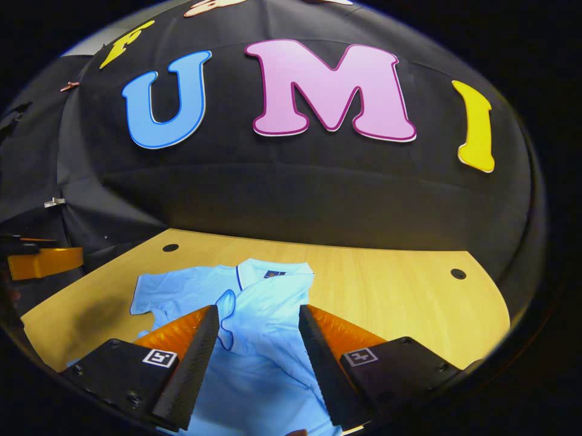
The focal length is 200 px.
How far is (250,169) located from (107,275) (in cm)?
52.8

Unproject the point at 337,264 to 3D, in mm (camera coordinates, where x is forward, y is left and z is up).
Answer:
(451, -117, -125)

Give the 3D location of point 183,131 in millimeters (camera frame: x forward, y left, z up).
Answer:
(381, 254, 250)

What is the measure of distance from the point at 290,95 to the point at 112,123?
1.805 ft

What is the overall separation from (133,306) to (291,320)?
0.33m

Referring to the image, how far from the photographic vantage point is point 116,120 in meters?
0.33

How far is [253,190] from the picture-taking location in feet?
1.58

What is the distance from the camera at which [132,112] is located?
1.069 feet

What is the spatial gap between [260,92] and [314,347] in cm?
46.0

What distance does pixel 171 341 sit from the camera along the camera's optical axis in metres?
0.07

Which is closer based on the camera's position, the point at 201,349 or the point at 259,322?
the point at 201,349

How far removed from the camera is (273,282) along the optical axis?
14.57 inches

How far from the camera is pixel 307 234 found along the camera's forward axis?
547 mm

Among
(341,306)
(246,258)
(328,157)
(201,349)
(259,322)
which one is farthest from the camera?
(246,258)

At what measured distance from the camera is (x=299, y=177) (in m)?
0.44

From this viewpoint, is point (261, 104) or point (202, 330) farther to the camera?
point (261, 104)

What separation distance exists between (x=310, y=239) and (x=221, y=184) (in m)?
0.30

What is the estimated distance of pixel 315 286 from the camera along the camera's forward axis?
0.38 meters

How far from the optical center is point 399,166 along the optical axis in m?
0.39

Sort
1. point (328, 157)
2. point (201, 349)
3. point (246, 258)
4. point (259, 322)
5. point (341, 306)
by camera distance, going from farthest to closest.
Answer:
point (246, 258)
point (328, 157)
point (341, 306)
point (259, 322)
point (201, 349)

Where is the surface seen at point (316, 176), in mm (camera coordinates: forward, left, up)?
(437, -60, 108)

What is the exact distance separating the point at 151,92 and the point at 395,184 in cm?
67.7
